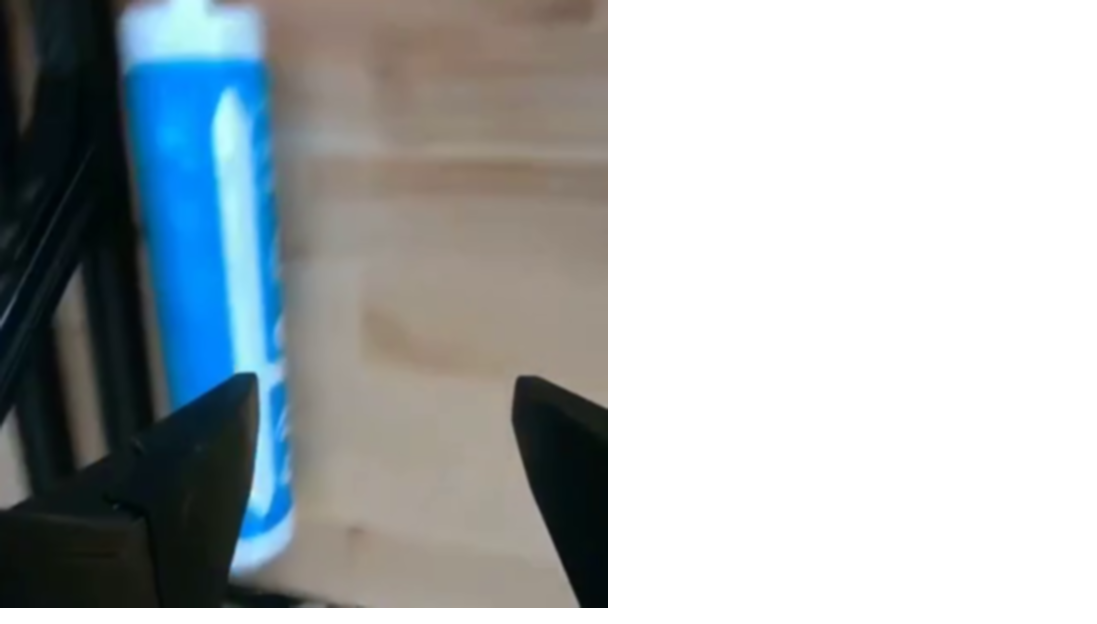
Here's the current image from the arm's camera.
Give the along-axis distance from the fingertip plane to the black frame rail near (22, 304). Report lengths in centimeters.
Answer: 8.6
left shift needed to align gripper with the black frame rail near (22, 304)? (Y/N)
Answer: Y.
